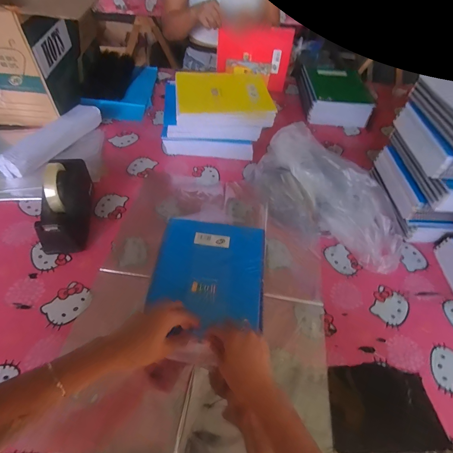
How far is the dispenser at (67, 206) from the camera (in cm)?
61.4
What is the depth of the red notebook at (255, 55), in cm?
101.2
